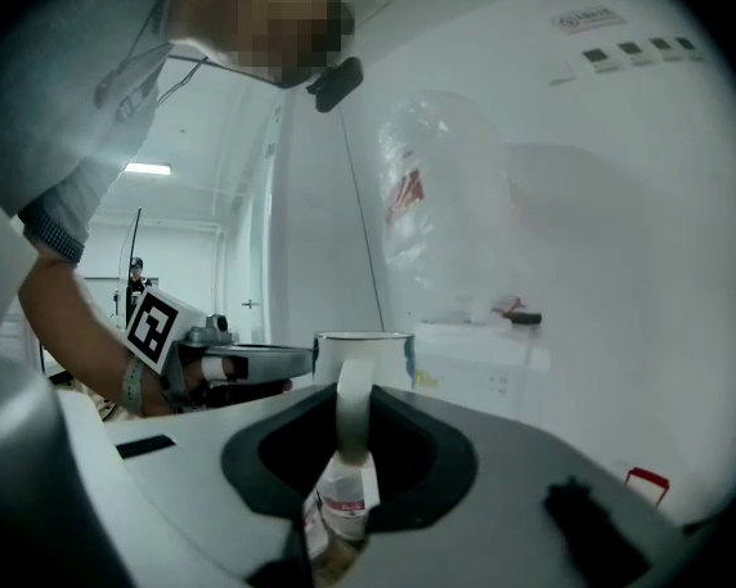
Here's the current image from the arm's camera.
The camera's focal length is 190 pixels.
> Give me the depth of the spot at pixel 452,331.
27.7 cm
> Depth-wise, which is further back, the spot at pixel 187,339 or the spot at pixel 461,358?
the spot at pixel 461,358
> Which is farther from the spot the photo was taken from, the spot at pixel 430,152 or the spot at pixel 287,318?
the spot at pixel 287,318
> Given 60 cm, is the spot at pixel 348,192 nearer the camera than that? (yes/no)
no
